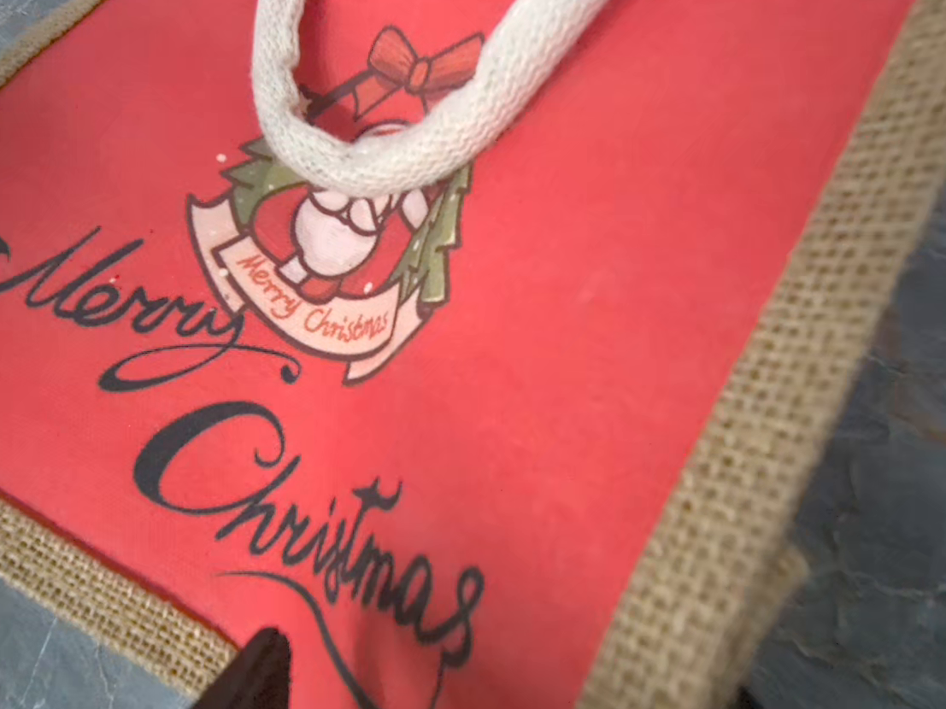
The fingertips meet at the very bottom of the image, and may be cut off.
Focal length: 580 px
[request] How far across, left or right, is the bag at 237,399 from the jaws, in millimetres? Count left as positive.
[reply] 56
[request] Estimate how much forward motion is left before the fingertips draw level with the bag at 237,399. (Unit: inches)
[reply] 2.2
